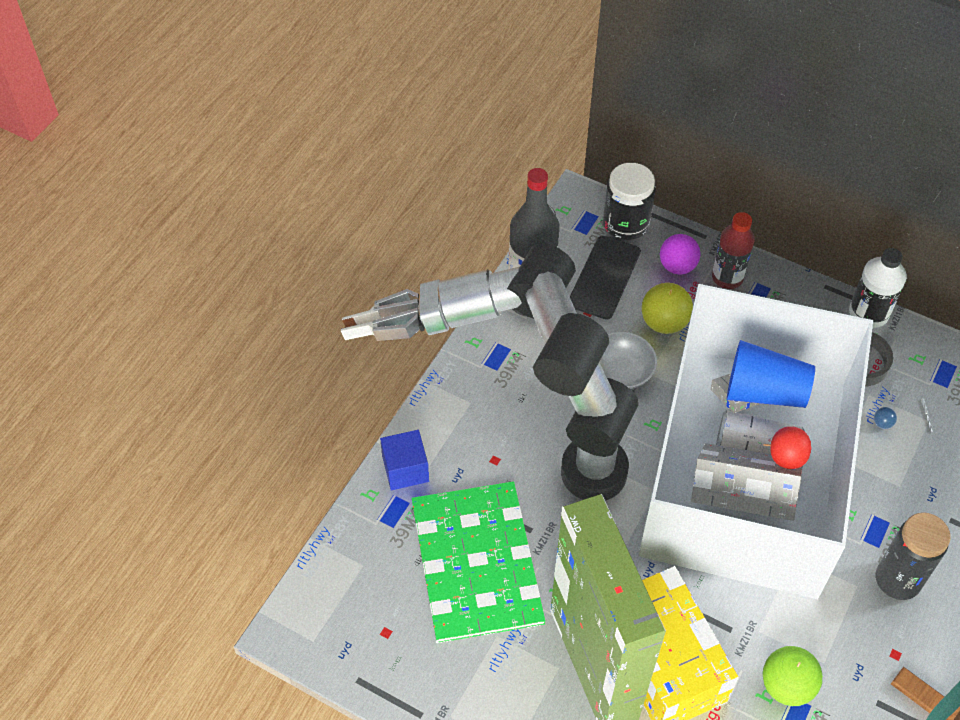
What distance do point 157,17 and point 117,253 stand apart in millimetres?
794

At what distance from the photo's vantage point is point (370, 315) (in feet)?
6.617

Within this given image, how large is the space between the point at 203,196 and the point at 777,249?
1435 mm

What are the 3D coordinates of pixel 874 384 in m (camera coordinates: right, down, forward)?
(0.622, 0.039, 2.102)

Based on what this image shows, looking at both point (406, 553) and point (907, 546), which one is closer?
point (907, 546)

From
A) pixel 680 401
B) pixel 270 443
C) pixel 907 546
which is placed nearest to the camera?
pixel 907 546

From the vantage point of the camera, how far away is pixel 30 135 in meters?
3.252

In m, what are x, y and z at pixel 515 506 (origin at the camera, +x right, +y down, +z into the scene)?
(0.052, 0.216, 1.969)

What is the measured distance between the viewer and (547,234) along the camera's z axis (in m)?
2.016

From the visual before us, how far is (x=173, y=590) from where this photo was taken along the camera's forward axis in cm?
261.0

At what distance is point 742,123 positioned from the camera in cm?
221.7

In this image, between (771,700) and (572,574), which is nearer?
(572,574)

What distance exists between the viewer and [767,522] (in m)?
1.964

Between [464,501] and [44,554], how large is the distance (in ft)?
3.601

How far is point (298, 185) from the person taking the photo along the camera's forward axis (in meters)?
3.195

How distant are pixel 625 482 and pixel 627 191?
493 millimetres

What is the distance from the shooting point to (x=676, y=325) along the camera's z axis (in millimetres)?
2111
